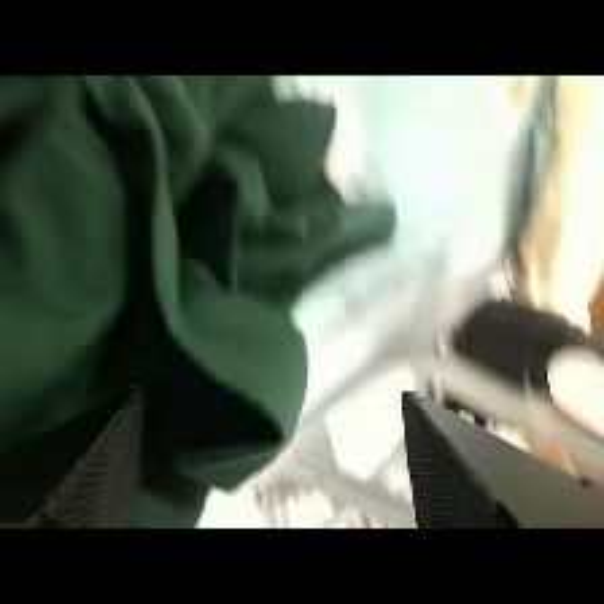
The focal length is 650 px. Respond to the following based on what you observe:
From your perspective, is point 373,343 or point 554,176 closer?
point 373,343

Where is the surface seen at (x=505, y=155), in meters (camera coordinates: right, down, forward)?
(0.218, -0.154, 0.631)

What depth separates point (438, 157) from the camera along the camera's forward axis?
52.2 centimetres

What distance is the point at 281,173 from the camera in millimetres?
353

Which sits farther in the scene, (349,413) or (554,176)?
(554,176)

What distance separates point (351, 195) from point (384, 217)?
3.7 centimetres

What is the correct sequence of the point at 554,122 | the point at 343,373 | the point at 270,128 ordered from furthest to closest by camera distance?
1. the point at 554,122
2. the point at 343,373
3. the point at 270,128

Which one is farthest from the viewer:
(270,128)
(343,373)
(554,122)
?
(554,122)

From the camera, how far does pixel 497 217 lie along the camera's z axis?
0.658 meters

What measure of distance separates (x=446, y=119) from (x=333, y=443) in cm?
27.2

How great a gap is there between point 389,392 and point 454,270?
13.5 centimetres

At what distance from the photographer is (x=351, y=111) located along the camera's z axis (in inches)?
16.33

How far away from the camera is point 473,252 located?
2.065 feet

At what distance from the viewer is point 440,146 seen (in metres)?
0.521

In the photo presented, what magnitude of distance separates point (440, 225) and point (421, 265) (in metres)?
0.040

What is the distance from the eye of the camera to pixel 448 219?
0.568 meters

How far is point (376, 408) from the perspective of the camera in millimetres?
549

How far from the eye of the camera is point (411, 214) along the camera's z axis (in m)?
0.511

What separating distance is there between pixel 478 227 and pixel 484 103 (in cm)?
11.9

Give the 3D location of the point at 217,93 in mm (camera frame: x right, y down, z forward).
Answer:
(-30, -103, 303)

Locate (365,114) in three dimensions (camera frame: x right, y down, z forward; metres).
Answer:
(0.055, -0.131, 0.427)

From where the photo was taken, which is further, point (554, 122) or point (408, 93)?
point (554, 122)

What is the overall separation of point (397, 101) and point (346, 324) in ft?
0.533
